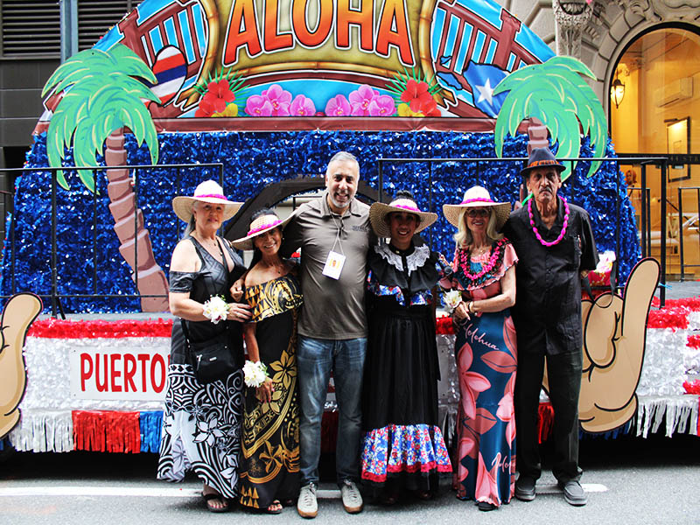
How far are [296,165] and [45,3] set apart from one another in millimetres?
8097

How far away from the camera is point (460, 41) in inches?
207

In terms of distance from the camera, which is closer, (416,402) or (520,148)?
(416,402)

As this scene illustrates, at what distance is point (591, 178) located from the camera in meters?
5.55

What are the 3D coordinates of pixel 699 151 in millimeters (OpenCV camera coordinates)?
(5553, -1758, 9133)

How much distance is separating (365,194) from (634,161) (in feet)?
7.89

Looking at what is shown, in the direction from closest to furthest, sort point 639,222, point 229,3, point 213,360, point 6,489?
1. point 213,360
2. point 6,489
3. point 229,3
4. point 639,222

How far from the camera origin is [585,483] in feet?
12.2

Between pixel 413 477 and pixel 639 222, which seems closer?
pixel 413 477

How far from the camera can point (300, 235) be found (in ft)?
11.0

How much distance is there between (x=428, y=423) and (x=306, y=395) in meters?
0.71

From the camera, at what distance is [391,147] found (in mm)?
5469

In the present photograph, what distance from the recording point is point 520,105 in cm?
532

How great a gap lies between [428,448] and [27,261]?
14.0 feet

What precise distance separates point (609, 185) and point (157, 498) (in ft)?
15.7

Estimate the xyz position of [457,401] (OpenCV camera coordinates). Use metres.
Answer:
(0.71, 0.92, 3.82)

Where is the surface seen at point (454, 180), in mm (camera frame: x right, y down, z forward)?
(1036, -810, 5695)

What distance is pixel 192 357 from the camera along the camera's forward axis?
3246 millimetres

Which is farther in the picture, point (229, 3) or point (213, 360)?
point (229, 3)

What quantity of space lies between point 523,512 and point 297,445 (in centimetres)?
133

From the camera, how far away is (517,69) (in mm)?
5266

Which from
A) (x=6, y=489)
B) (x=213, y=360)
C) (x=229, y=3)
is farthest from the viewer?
(x=229, y=3)

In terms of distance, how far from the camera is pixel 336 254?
324 cm
